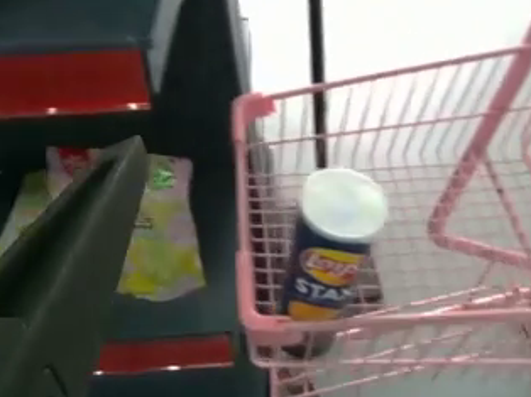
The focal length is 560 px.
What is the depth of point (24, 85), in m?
0.380
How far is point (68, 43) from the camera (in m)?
0.372
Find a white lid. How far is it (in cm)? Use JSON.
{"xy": [344, 201], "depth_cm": 42.8}
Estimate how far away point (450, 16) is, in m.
2.273
